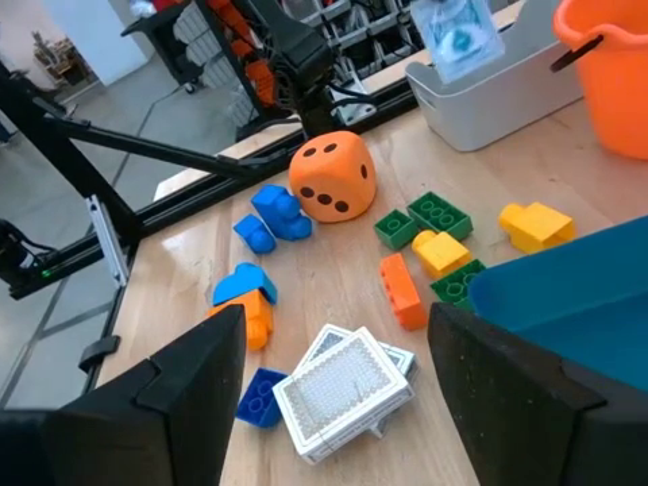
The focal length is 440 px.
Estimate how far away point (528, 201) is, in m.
0.415
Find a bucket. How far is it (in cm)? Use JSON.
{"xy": [647, 42], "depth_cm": 29.0}
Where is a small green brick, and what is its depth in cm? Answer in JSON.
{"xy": [394, 228], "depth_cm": 44.0}
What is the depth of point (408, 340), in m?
0.368
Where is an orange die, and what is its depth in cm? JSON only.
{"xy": [332, 170], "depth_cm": 48.2}
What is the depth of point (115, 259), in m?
0.666
